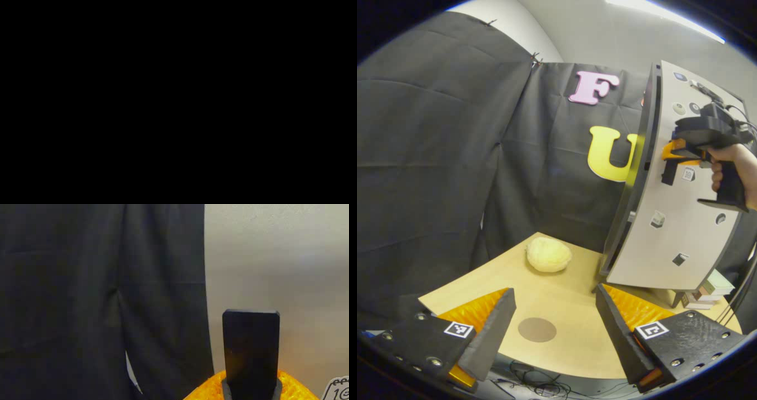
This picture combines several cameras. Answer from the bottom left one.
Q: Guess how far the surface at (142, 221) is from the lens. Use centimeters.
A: 97.1 centimeters.
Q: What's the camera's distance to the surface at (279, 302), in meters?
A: 0.128 meters.
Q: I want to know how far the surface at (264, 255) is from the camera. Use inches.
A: 5.0 inches.
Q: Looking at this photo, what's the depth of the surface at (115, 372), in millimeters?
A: 1022 millimeters.
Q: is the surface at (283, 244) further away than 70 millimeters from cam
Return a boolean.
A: True
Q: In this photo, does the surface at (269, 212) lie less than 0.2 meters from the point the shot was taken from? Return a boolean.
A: True
